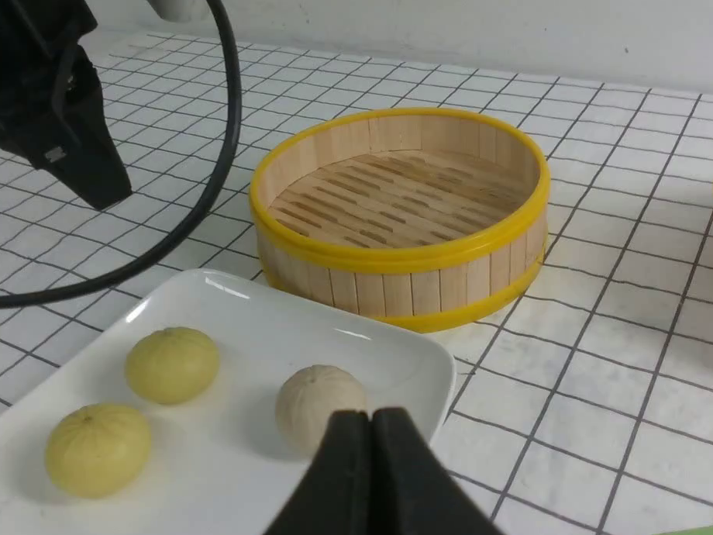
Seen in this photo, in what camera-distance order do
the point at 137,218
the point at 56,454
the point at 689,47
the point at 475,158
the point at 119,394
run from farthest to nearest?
1. the point at 689,47
2. the point at 137,218
3. the point at 475,158
4. the point at 119,394
5. the point at 56,454

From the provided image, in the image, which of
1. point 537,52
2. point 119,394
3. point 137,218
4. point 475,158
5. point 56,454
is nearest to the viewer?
point 56,454

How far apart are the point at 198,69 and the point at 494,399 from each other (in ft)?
2.532

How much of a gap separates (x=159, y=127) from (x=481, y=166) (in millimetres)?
439

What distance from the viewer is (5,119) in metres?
0.290

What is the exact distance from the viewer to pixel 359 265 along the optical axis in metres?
0.455

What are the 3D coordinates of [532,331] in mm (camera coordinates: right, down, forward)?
(117, 43, 474)

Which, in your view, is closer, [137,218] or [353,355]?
[353,355]

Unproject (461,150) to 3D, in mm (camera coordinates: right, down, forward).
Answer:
(91, -102, 613)

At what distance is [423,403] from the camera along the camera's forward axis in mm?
408

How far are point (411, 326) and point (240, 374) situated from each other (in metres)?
0.119

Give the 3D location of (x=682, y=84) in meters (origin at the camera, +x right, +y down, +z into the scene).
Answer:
(0.351, -0.197, 0.774)

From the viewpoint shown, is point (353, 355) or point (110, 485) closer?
point (110, 485)

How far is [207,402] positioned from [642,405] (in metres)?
0.260

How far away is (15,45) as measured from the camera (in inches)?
11.24

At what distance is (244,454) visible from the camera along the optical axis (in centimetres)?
39.9

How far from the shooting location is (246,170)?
0.728m

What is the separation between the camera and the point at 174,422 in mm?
424

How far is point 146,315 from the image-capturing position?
50.9cm

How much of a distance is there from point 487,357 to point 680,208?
241 millimetres

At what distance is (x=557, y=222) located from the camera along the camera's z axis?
58.1 cm

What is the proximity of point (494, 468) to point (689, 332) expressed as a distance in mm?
172

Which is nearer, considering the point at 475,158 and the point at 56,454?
the point at 56,454
